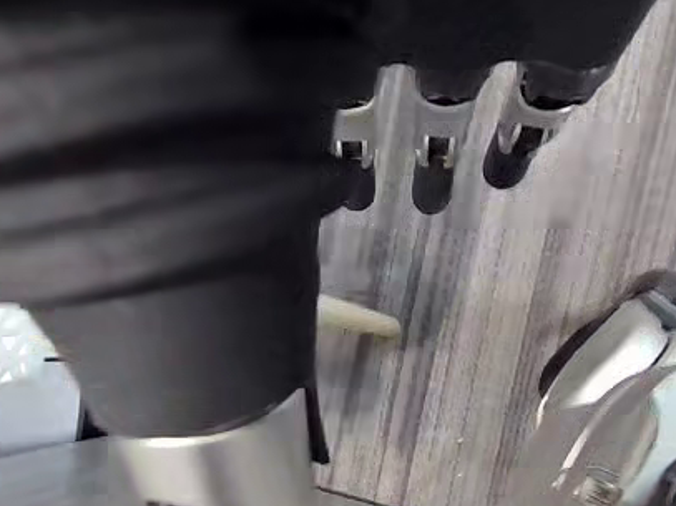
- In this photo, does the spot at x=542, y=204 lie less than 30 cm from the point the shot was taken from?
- Nope.
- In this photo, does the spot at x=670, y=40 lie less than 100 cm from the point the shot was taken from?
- Yep.
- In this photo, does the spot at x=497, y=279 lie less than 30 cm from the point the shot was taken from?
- Nope.
